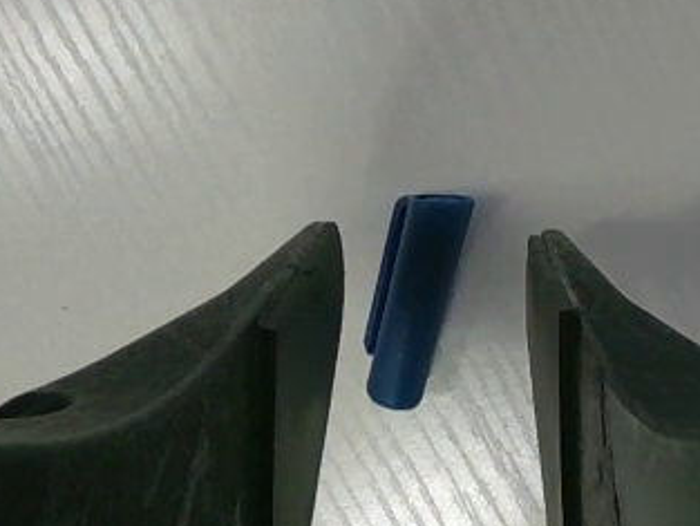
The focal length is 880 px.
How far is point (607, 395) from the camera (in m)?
0.077
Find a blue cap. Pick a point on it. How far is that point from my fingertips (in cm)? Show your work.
Where the fingertips would meet: pixel (450, 238), depth ≈ 14.9 cm
Blue cap: pixel (419, 256), depth ≈ 15.9 cm
Ahead = object depth − fingertip depth = 15.9 − 14.9 = 1.0 cm
Right of the fingertips ≈ -0.6 cm
Down from the fingertips ≈ 0.4 cm
Straight-line distance = √(ahead² + right² + down²) = √(1.0² + (-0.6)² + 0.4²) = 1.2 cm
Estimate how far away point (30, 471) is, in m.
0.047
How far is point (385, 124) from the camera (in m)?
0.164
